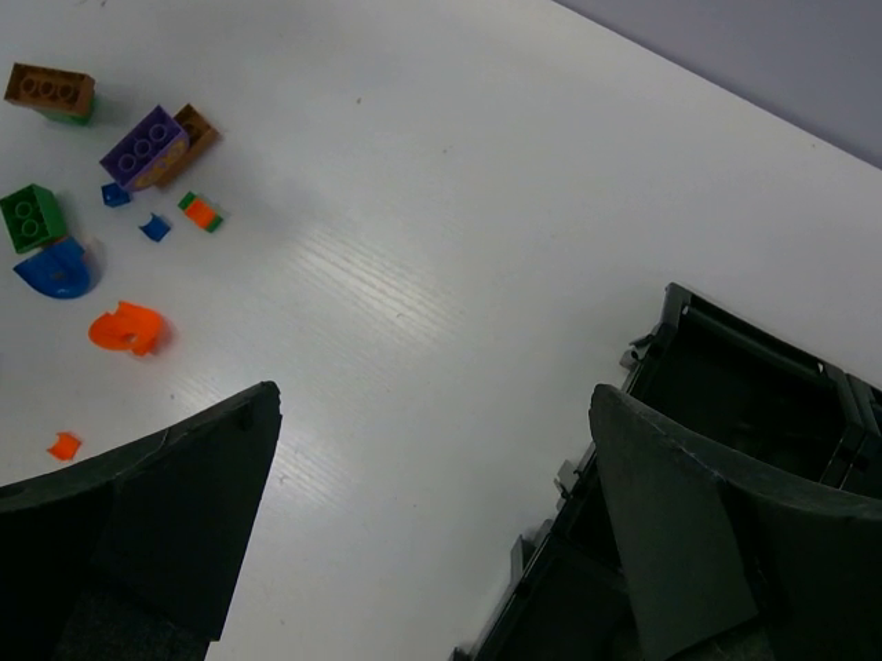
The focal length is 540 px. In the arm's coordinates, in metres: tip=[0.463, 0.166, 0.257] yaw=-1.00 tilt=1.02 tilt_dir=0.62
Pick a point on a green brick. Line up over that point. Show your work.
Green brick: at (32, 214)
Going straight down, the gripper lands at: (479, 399)
Error right in the image: about -0.344 m
Error up in the image: about 0.144 m
Image right, in the arm's axes = (cos(yaw), sin(yaw)) = (cos(-1.00), sin(-1.00)) = (0.540, -0.841)
Image up, in the arm's axes = (-sin(yaw), cos(yaw)) = (0.841, 0.540)
Move = error right * image right + error up * image up = -0.344 * (0.540, -0.841) + 0.144 * (0.841, 0.540) = (-0.065, 0.367) m
Goal = tip + move = (0.463, 0.166) + (-0.065, 0.367) = (0.398, 0.533) m
Length of the move = sqrt((-0.065)^2 + 0.367^2) = 0.373 m
Lined up already (within 0.02 m)? 0.373 >= 0.02, so no
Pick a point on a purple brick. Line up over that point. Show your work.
Purple brick: at (142, 157)
Going straight down, the gripper lands at: (479, 399)
Error right in the image: about -0.247 m
Error up in the image: about 0.179 m
Image right, in the arm's axes = (cos(yaw), sin(yaw)) = (cos(-1.00), sin(-1.00)) = (0.540, -0.841)
Image up, in the arm's axes = (-sin(yaw), cos(yaw)) = (0.841, 0.540)
Move = error right * image right + error up * image up = -0.247 * (0.540, -0.841) + 0.179 * (0.841, 0.540) = (0.017, 0.304) m
Goal = tip + move = (0.463, 0.166) + (0.017, 0.304) = (0.480, 0.470) m
Length of the move = sqrt(0.017^2 + 0.304^2) = 0.304 m
Lined up already (within 0.02 m)? 0.304 >= 0.02, so no
